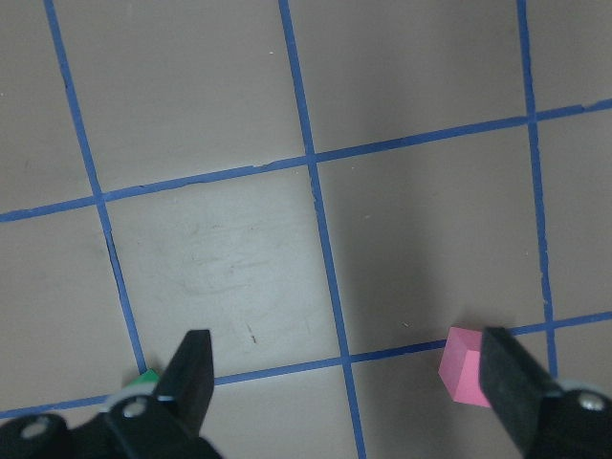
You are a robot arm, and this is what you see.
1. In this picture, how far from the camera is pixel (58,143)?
0.477 metres.
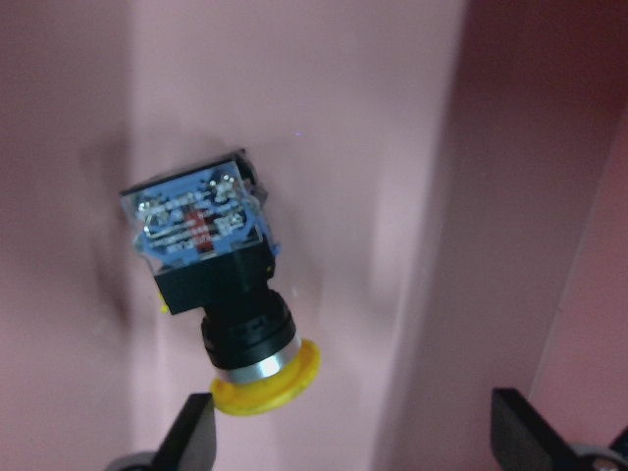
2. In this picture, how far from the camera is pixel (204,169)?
0.120 metres.
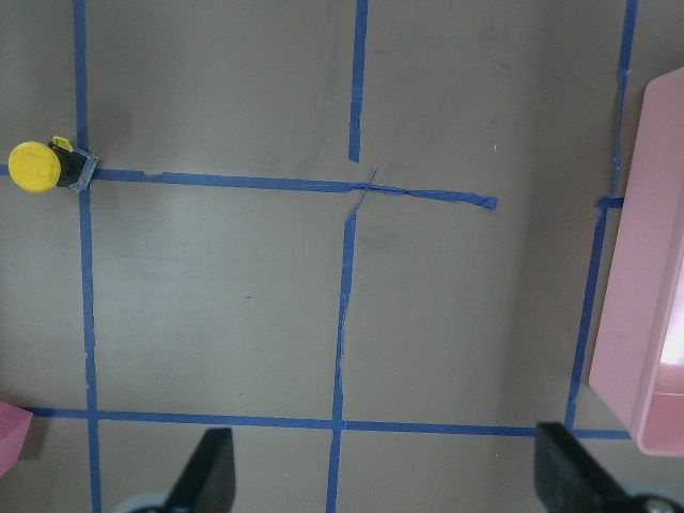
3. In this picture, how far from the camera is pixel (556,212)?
0.465 metres.
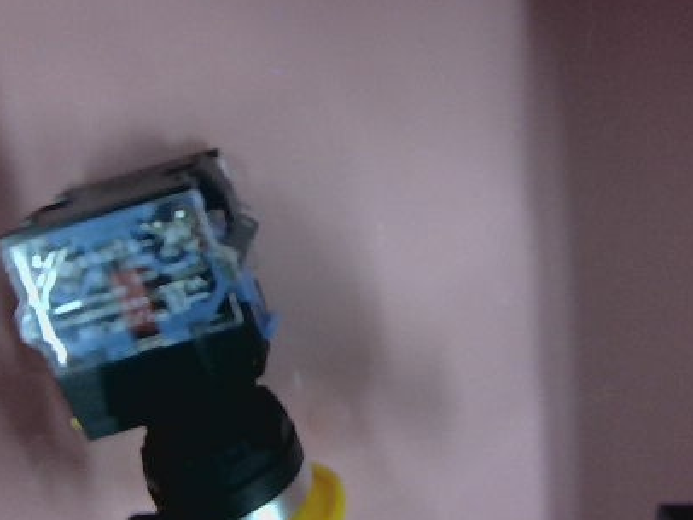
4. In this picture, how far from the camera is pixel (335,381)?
0.167 metres.
